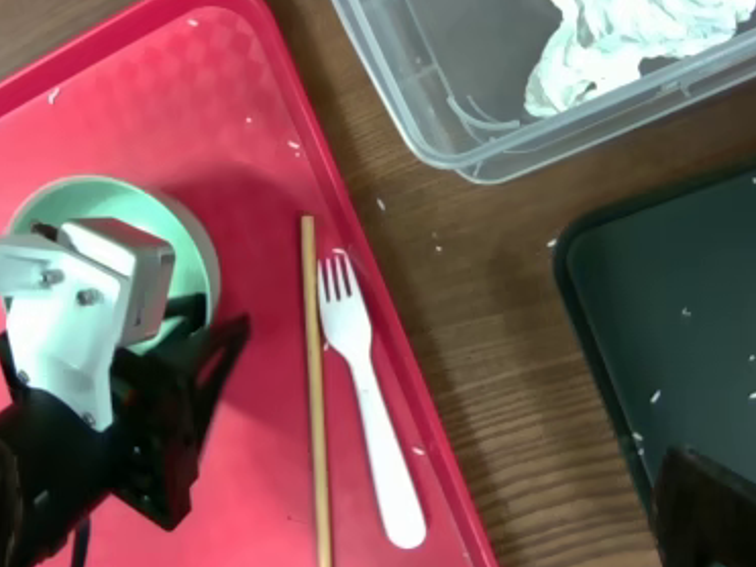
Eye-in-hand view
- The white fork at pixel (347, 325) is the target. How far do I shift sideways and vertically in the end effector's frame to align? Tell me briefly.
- It's 0.6 cm to the right and 12.0 cm down.
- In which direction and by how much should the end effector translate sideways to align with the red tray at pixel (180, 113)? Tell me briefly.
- Maybe 9.1 cm to the left.
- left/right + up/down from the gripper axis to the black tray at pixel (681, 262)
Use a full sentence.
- Move the gripper 16.8 cm to the right and 7.5 cm down.
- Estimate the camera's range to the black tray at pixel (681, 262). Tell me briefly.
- Its depth is about 32.0 cm.
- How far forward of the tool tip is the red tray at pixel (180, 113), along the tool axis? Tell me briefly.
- The red tray at pixel (180, 113): 30.6 cm.
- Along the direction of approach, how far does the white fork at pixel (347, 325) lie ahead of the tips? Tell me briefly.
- The white fork at pixel (347, 325): 22.8 cm.
